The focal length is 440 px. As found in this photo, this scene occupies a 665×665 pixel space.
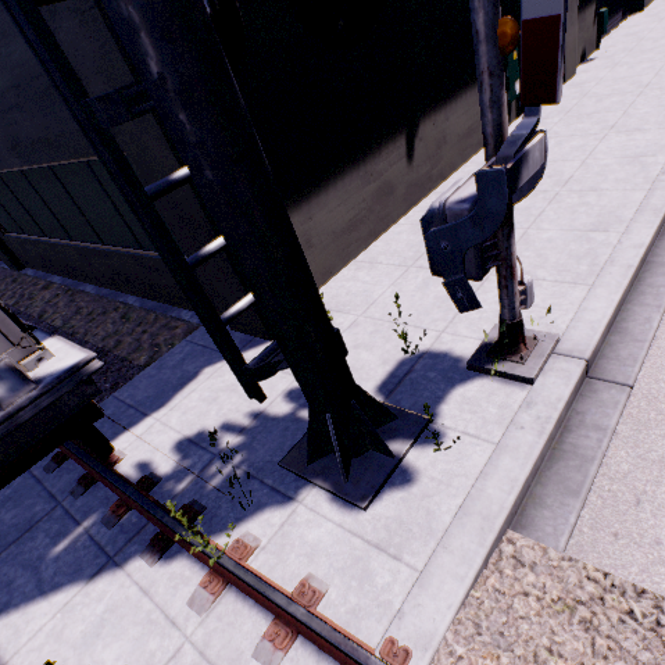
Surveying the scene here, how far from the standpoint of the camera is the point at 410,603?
2.77 metres

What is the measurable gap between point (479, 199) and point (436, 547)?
2.53m

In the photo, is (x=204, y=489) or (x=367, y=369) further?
(x=367, y=369)

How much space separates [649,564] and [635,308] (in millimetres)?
2887

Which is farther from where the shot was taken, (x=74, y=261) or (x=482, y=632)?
(x=74, y=261)

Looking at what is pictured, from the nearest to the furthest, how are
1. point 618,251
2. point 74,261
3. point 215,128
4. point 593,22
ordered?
point 215,128 → point 618,251 → point 74,261 → point 593,22

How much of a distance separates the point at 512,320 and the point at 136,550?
13.1 ft

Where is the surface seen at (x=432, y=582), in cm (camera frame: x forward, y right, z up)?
(282, 68, -171)

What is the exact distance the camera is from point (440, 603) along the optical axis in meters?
2.70

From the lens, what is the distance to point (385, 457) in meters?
3.79

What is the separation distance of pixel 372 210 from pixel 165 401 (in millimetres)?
4327

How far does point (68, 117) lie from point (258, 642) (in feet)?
21.3

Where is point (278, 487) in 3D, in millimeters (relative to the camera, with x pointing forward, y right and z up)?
(3991, -483, -1432)

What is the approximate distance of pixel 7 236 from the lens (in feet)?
41.4

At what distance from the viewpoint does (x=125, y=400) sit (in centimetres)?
607

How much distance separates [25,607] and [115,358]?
413 cm

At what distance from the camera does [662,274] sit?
491cm

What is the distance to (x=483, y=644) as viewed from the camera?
2.47m

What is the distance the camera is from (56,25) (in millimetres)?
4787

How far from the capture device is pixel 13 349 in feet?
13.0

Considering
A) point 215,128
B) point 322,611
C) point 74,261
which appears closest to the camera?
point 215,128

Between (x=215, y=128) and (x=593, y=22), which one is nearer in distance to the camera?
(x=215, y=128)

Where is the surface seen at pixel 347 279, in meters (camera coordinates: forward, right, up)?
(6.84, 0.26, 0.76)
